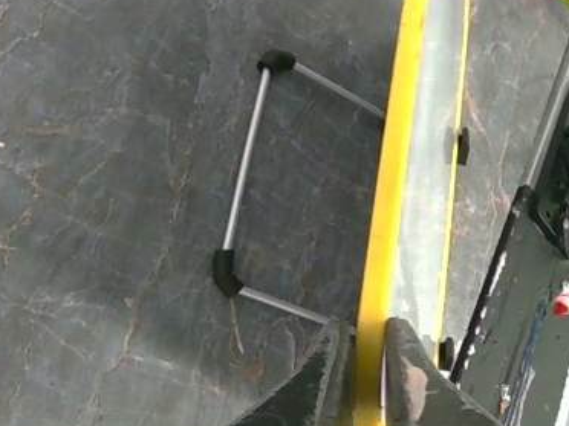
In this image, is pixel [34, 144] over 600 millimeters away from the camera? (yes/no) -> no
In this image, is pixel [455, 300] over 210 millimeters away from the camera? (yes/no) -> yes
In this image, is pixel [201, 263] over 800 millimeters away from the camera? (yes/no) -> no
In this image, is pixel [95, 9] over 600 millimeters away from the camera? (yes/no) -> no
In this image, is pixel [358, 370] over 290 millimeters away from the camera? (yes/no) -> no
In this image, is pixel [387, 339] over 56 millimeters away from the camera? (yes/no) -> yes
